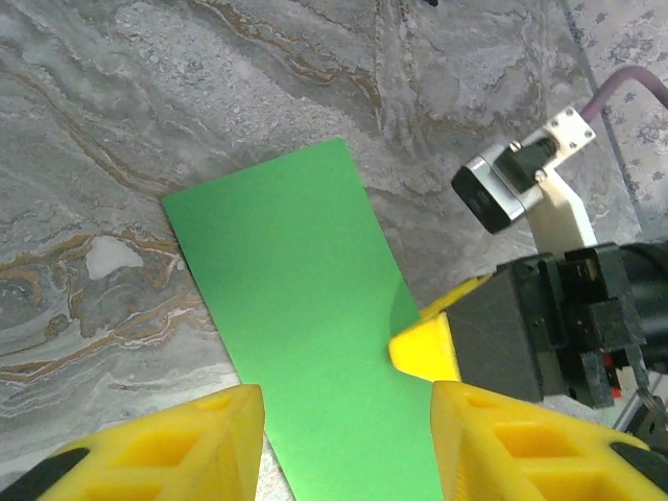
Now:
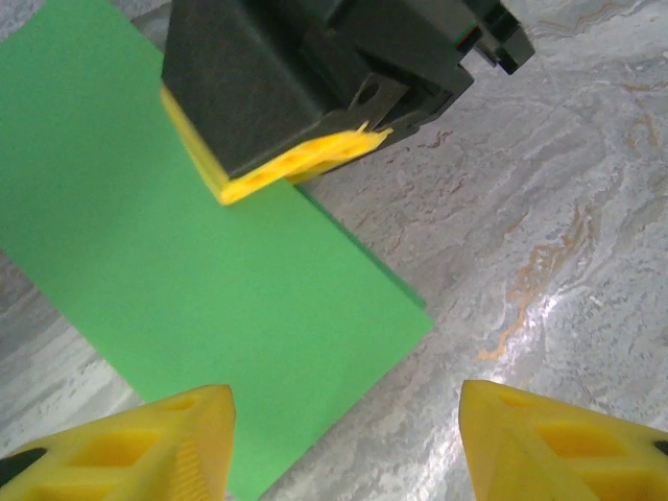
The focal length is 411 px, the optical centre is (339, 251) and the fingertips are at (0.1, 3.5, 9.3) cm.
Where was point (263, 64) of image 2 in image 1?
[520, 354]
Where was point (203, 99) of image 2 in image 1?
[471, 342]
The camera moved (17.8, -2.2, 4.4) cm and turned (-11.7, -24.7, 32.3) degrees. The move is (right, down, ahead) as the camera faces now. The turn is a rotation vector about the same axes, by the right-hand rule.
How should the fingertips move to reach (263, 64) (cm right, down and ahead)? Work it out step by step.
In image 1: (520, 354)
Lens distortion: small
Corrected for the turn = (520, 354) rotated by (11.7, 24.7, -32.3) degrees = (808, 76)
Shift in x = 808 - 263 = 545 px
Pixels from centre = 808 - 339 = 469 px
Depth = (focal length * move right - pixels from centre * move ahead) / shift = (411 * 17.8 - 469 * 4.4) / 545 = (7315.8 - 2063.6) / 545 = 5252.2 / 545 = 9.6 cm
Right of the camera = (x - centre x) * depth / focal length = (263 - 339) * 9.6 / 411 = -1.8 cm
Down from the camera = (y - centre y) * depth / focal length = (64 - 251) * 9.6 / 411 = -4.4 cm
Offset = (right, down, depth) - fingertips = (-1.8, -4.4, 9.6) - (0.1, 3.5, 9.3) = (-1.9, -7.9, 0.3) cm
Would closing now pinch that exact spot? no
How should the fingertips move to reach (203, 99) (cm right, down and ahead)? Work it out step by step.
In image 1: (471, 342)
Lens distortion: small
Corrected for the turn = (471, 342) rotated by (11.7, 24.7, -32.3) degrees = (719, 105)
Shift in x = 719 - 203 = 516 px
Pixels from centre = 719 - 339 = 380 px
Depth = (focal length * move right - pixels from centre * move ahead) / shift = (411 * 17.8 - 380 * 4.4) / 516 = (7315.8 - 1672) / 516 = 5643.8 / 516 = 10.9 cm
Right of the camera = (x - centre x) * depth / focal length = (203 - 339) * 10.9 / 411 = -3.6 cm
Down from the camera = (y - centre y) * depth / focal length = (99 - 251) * 10.9 / 411 = -4.0 cm
Offset = (right, down, depth) - fingertips = (-3.6, -4.0, 10.9) - (0.1, 3.5, 9.3) = (-3.7, -7.5, 1.6) cm
Would closing now pinch that exact spot? no
